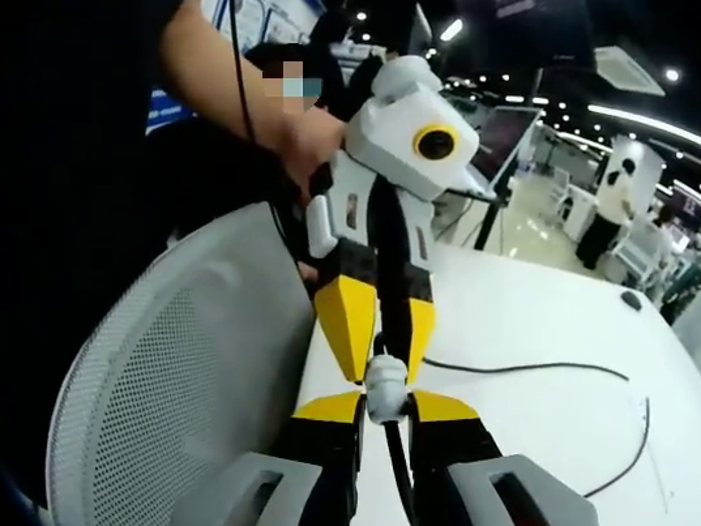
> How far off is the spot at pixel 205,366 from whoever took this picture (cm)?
22.4
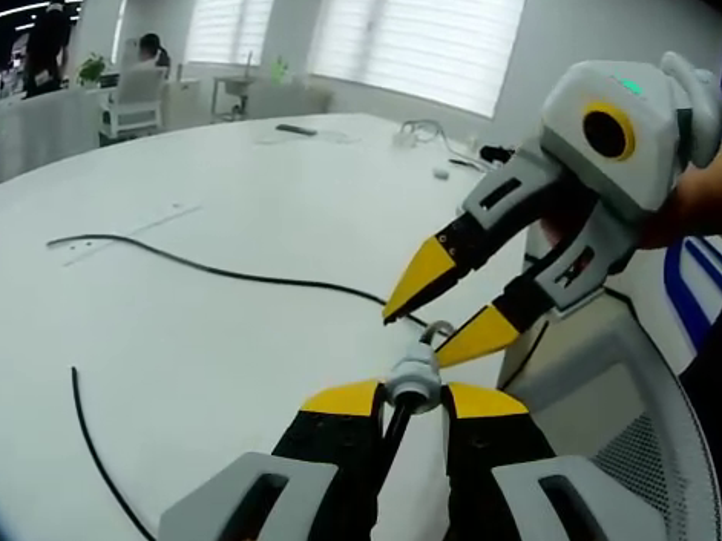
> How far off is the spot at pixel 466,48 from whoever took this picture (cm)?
190.7
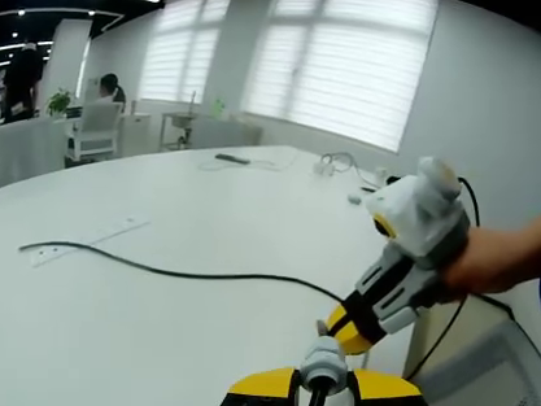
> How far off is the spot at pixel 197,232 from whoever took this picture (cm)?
58.6
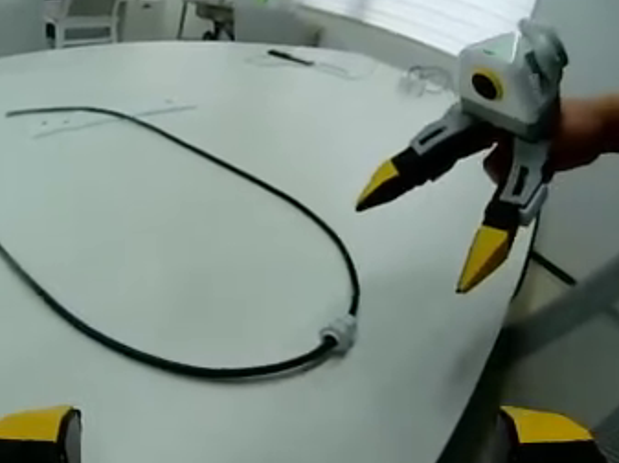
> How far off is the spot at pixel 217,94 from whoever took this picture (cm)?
73.1
